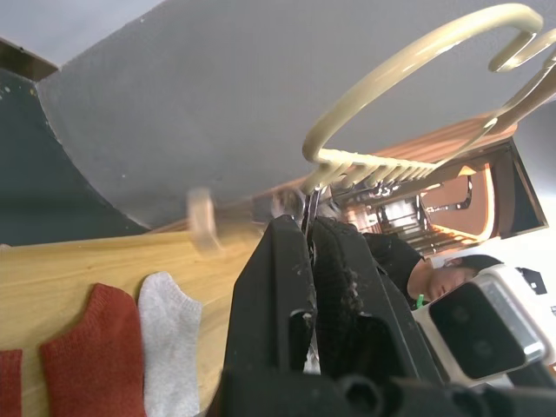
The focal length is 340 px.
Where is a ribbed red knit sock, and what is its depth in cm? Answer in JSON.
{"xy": [93, 364], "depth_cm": 26.8}
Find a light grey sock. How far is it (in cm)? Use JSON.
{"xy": [170, 314], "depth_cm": 35.9}
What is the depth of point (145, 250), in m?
0.365
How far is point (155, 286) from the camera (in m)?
0.354
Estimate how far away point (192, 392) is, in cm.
33.6
